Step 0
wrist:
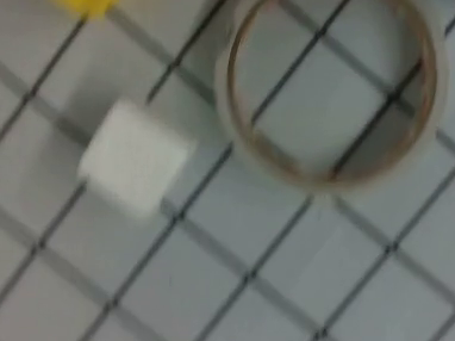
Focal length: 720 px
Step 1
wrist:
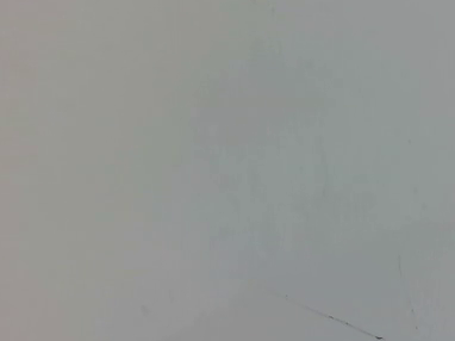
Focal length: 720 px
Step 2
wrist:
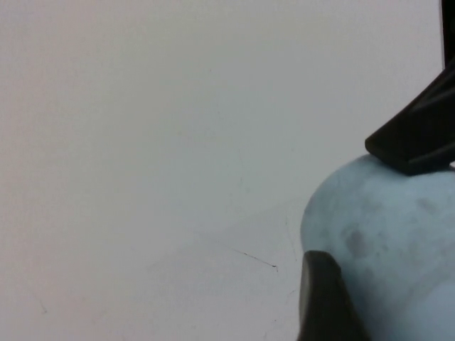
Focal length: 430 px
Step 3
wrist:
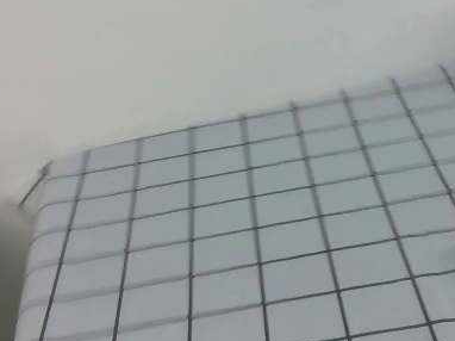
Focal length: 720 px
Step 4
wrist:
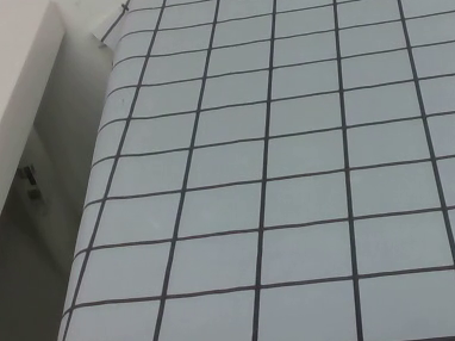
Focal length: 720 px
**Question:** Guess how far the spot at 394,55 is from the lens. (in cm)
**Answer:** 48.1

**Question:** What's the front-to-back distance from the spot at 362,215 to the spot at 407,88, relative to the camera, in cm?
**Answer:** 7.8

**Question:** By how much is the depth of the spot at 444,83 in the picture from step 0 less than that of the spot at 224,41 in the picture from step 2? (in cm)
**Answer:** 5.4

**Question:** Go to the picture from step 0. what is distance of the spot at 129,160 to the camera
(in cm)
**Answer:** 29.0

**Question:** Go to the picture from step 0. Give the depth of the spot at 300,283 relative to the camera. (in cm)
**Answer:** 31.4

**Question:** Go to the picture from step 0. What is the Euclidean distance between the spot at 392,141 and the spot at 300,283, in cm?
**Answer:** 7.3

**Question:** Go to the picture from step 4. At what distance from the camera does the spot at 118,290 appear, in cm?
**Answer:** 36.7

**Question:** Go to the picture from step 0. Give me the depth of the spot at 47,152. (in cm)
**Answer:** 32.3

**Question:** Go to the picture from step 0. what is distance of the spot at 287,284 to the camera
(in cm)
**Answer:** 31.5

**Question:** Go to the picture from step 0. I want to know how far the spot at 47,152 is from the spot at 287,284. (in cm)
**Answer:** 11.9

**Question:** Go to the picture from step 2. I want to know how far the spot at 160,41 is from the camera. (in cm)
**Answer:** 32.7

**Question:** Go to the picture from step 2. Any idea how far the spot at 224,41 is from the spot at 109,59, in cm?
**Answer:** 8.8

